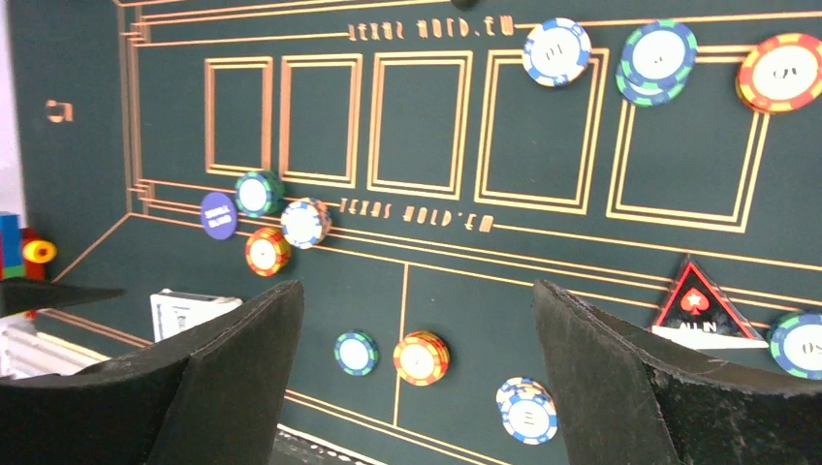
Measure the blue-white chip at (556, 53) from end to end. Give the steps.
Real size ~ 4.2 cm
Edge pixels: (538, 25), (574, 79)
Size in the image = sqrt((574 - 538)**2 + (79 - 25)**2) = 65 px
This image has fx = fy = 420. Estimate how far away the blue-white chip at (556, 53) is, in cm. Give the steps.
Depth = focal length * real size / size in the image = 420 * 4.2 / 65 = 27.1 cm
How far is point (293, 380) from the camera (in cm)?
41.0
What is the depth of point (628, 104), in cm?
26.8
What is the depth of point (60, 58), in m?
0.482
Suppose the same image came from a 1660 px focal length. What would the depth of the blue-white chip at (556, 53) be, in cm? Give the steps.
Depth = focal length * real size / size in the image = 1660 * 4.2 / 65 = 107.3 cm
